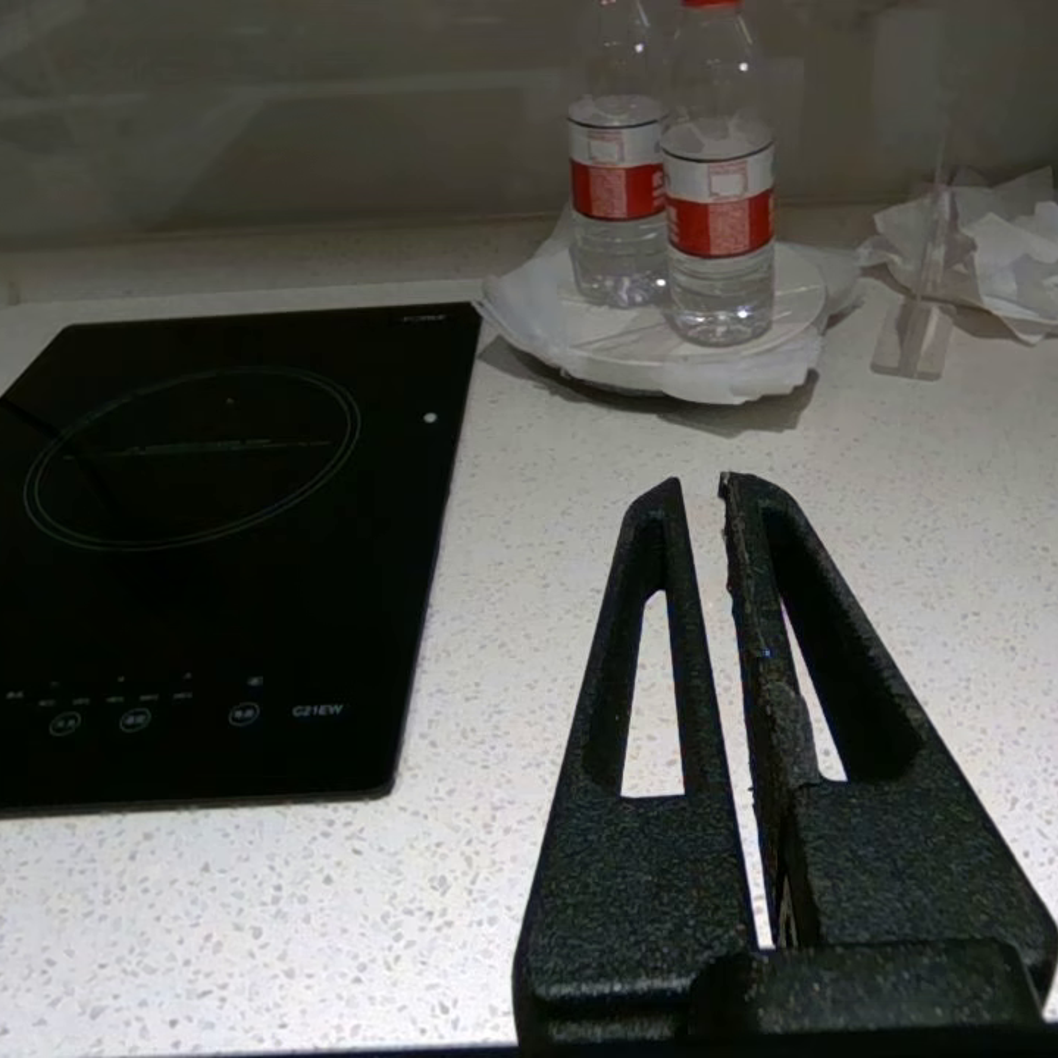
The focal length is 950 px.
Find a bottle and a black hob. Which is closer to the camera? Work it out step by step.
Bottle: pixel (720, 144), depth ≈ 50.9 cm
Black hob: pixel (113, 629), depth ≈ 44.8 cm
Depths: 44.8 < 50.9
Answer: black hob
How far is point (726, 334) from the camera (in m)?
0.585
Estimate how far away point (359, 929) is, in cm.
33.4
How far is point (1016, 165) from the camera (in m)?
0.719
